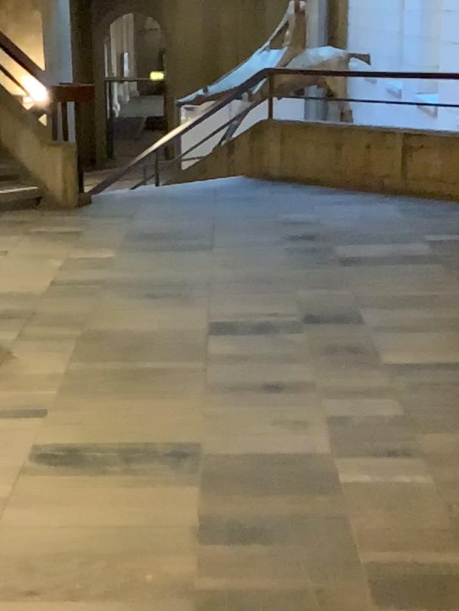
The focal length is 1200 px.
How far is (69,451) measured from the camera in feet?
13.3

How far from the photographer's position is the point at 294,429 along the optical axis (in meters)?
4.28

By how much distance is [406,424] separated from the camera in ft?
14.2

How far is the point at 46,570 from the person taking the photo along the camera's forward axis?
3.22 m

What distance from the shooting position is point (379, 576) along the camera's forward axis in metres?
3.19
